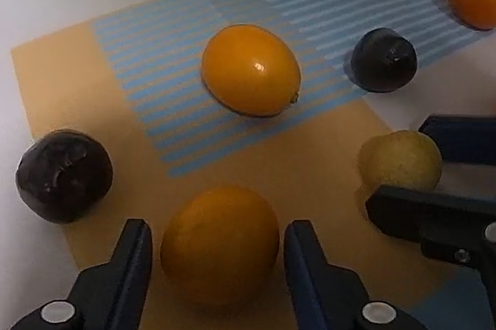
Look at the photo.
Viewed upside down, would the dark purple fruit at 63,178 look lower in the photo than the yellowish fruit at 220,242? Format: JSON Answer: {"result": "yes"}
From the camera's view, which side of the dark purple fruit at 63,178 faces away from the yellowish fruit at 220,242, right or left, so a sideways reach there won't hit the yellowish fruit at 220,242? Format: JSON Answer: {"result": "left"}
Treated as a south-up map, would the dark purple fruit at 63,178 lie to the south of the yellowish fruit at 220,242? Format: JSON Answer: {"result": "yes"}
